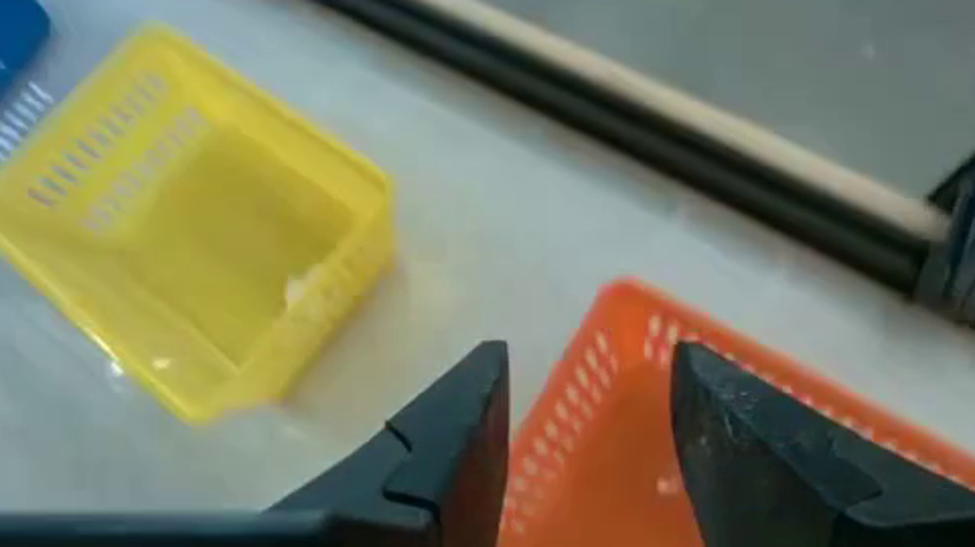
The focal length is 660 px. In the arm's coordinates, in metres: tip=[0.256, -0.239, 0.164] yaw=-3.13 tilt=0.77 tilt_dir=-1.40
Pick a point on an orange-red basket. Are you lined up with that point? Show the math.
Orange-red basket: pixel (598, 535)
Going straight down, the gripper lands at: (631, 477)
Error right in the image: about -0.013 m
Error up in the image: about -0.021 m
Image right, in the arm's axes = (cos(yaw), sin(yaw)) = (cos(-3.13), sin(-3.13)) = (-1.000, -0.012)
Image up, in the arm's axes = (-sin(yaw), cos(yaw)) = (0.012, -1.000)
Move = error right * image right + error up * image up = -0.013 * (-1.000, -0.012) + (-0.021) * (0.012, -1.000) = (0.013, 0.021) m
Target = tip + move = (0.256, -0.239) + (0.013, 0.021) = (0.269, -0.218) m
Distance to move = sqrt(0.013^2 + 0.021^2) = 0.025 m
Lined up (within 0.02 m)? 0.025 >= 0.02, so no
